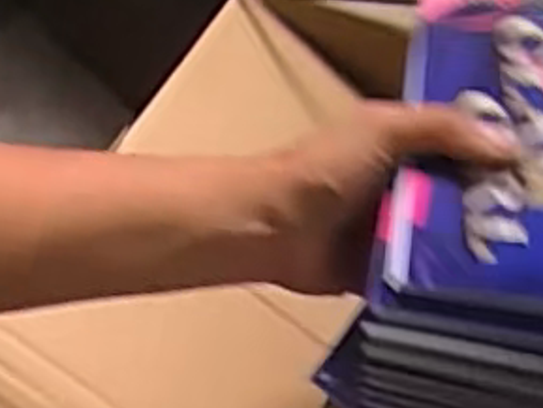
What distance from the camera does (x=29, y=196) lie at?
1.386ft

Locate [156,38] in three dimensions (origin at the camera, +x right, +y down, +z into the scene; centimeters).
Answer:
(-17.0, -24.5, 160.0)

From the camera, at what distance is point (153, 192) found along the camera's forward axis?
1.432ft

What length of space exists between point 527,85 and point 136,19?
3.852 ft

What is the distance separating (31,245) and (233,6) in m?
0.308

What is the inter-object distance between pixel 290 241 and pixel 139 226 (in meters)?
0.062

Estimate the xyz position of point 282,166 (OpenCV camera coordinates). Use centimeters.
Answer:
(0.5, -1.5, 44.1)

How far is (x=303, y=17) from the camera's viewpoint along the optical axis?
27.04 inches

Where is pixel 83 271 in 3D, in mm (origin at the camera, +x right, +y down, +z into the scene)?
(-74, 26, 434)

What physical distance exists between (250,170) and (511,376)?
0.131m

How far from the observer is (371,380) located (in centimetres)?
44.6

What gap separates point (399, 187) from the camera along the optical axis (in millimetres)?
438

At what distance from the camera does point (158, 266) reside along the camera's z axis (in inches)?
17.22

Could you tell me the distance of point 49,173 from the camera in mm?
423

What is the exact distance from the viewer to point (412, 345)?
428 mm

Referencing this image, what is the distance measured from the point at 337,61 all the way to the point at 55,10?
0.953 m

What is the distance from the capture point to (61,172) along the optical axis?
1.398 feet
